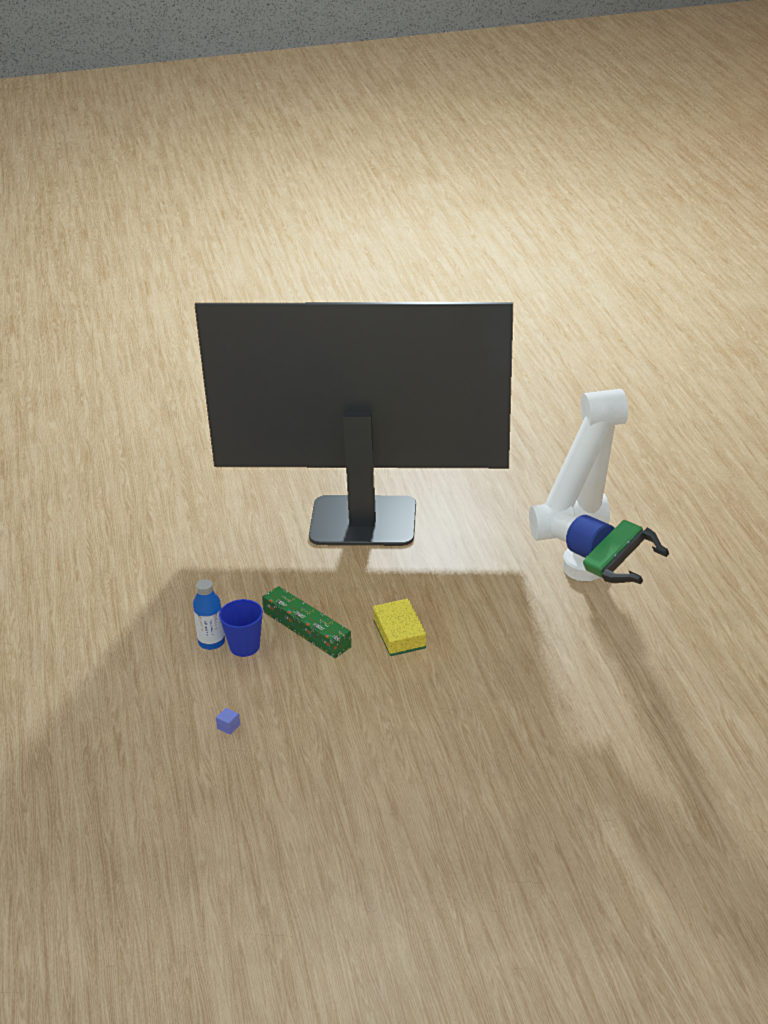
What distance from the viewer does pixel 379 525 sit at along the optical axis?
9.676ft

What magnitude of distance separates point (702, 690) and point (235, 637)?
855mm

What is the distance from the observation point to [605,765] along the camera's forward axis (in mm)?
2393

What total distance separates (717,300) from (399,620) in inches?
61.91

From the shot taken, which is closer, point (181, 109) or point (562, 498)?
point (562, 498)

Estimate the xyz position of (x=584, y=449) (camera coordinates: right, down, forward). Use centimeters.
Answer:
(36.0, -11.2, 252.7)

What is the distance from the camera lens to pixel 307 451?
2876 millimetres

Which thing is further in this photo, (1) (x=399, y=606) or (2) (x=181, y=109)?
(2) (x=181, y=109)

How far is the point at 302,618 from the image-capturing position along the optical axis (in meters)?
2.66

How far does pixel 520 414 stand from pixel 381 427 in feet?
1.89

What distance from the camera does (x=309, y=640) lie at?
2.67 meters

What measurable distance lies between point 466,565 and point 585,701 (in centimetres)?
44.5

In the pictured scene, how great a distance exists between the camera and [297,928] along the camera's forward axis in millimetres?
2140

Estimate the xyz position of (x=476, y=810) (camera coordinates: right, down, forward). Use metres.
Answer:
(0.152, 0.491, 2.320)

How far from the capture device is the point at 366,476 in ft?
9.43

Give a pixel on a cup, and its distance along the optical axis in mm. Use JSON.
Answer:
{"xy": [242, 626], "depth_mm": 2586}

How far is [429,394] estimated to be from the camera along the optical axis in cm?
278.1

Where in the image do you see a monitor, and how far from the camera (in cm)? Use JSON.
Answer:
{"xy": [358, 397], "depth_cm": 279.4}

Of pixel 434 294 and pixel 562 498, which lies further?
pixel 434 294
